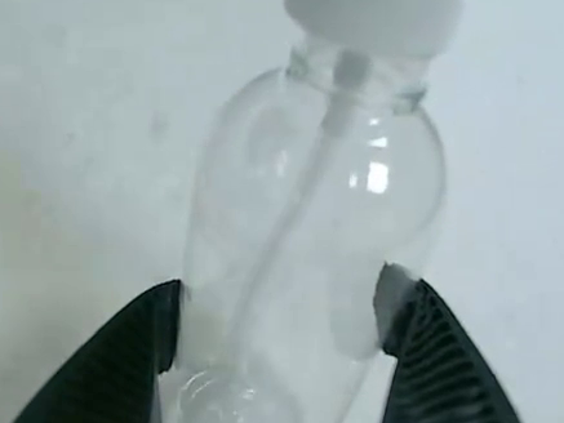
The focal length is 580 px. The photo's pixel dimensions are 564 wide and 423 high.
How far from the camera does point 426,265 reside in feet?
0.672

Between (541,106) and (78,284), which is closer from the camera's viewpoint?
(78,284)

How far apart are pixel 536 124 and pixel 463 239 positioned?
0.309ft

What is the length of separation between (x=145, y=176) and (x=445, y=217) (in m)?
0.113

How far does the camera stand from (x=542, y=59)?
12.45 inches

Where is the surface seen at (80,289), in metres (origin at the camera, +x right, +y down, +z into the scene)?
(-0.057, 0.022, 0.164)

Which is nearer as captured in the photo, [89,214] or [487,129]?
[89,214]

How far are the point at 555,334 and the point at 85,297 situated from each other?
0.510 ft

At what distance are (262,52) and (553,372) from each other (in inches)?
6.60

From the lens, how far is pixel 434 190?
0.745 feet

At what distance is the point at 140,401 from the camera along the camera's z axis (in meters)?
0.094

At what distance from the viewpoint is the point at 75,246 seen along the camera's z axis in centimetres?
17.2

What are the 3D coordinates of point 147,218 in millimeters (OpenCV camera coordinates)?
(-43, 2, 185)

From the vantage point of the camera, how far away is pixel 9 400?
141mm

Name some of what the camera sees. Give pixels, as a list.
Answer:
- thin dip tube (300, 197)
- bottle (307, 222)

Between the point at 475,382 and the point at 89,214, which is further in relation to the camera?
the point at 89,214

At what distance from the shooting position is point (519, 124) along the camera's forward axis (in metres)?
0.273

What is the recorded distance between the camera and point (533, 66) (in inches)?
12.18
